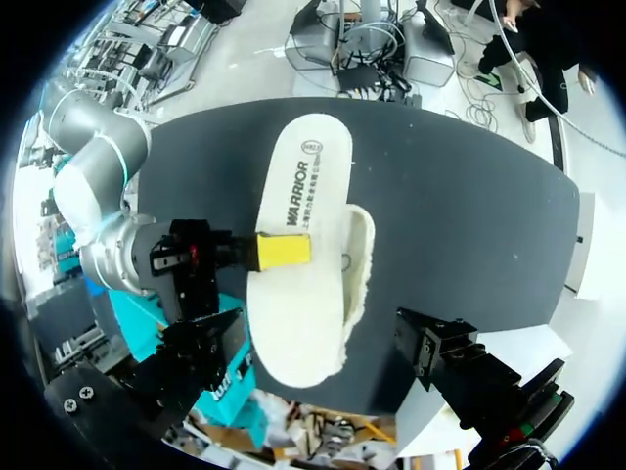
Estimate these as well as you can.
What's the z-distance of the point at (x=356, y=331) from the camera? Reply in plain English. -> The depth is 350 mm.
Figure out whether the point at (x=366, y=379) or the point at (x=416, y=329) is nearer the camera. Reply in plain English. -> The point at (x=416, y=329) sits closer.
How far from the camera would you say the point at (x=400, y=263) is? Reply in plain English. -> Close to 310 mm.
From this vantage point, how far off is the point at (x=419, y=95)? Reply in plain English. -> Depth: 713 mm.
How far back from the lens is the point at (x=284, y=179)? Reply in plain English. -> 158 mm.
